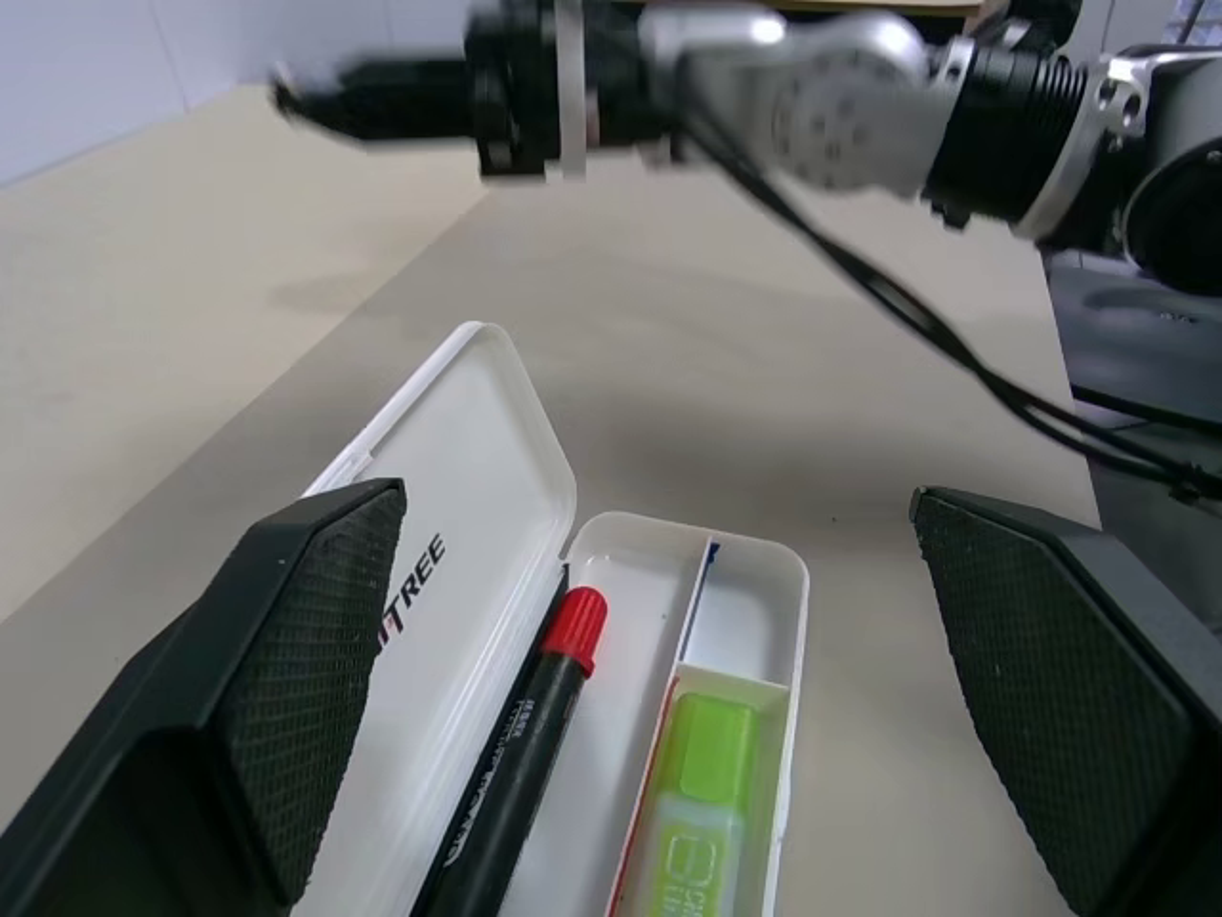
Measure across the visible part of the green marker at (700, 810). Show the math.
Real size ≈ 2.6 cm
Endpoints: (647, 802), (745, 818)
Size in the image = √((745 - 647)² + (818 - 802)²) = 99 px
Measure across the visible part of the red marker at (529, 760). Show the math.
Real size ≈ 1.6 cm
Endpoints: (496, 747), (550, 768)
Size in the image = √((550 - 496)² + (768 - 747)²) = 58 px
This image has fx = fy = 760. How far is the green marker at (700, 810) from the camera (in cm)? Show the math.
Depth = focal length × real size / size in the image = 760 × 2.6 / 99 = 20.0 cm
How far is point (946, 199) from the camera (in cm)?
28.2
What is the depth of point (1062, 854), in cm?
7.0
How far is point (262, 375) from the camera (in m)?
0.40
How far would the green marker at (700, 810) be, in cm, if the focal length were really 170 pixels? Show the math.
Depth = focal length × real size / size in the image = 170 × 2.6 / 99 = 4.5 cm
